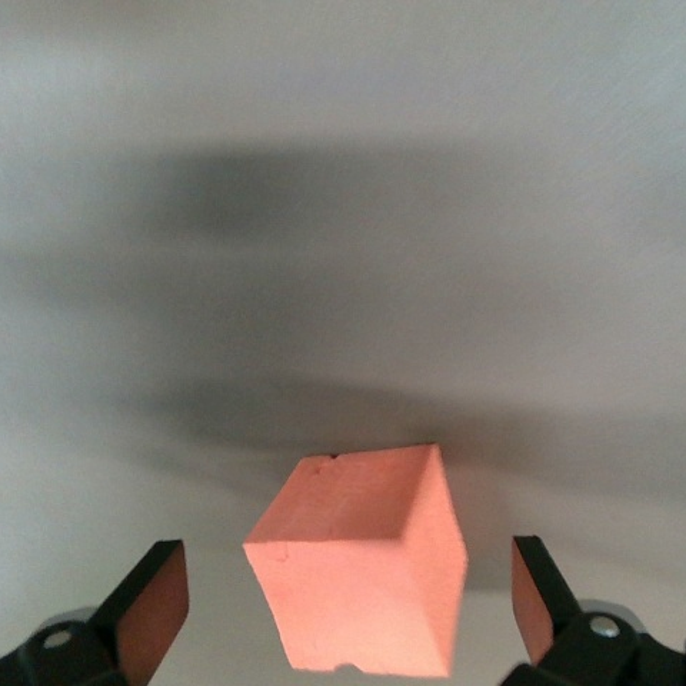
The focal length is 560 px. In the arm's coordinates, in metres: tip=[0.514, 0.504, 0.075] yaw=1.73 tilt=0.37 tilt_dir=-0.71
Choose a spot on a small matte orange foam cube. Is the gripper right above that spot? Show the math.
Small matte orange foam cube: at (356, 550)
Going straight down, the gripper lands at: (393, 461)
Offset right in the picture: about -0.002 m
Offset up in the picture: about -0.010 m
Picture right, in the arm's axes = (cos(yaw), sin(yaw)) = (cos(1.73), sin(1.73)) = (-0.159, 0.987)
Picture up, in the arm's axes = (-sin(yaw), cos(yaw)) = (-0.987, -0.159)
Move = offset right * picture right + offset up * picture up = -0.002 * (-0.159, 0.987) + (-0.010) * (-0.987, -0.159) = (0.010, 0.000) m
New position = tip + move = (0.514, 0.504) + (0.010, 0.000) = (0.524, 0.504) m
Distance to move = sqrt(0.010^2 + 0.000^2) = 0.010 m
Lined up (within 0.02 m)? 0.010 < 0.02, so yes
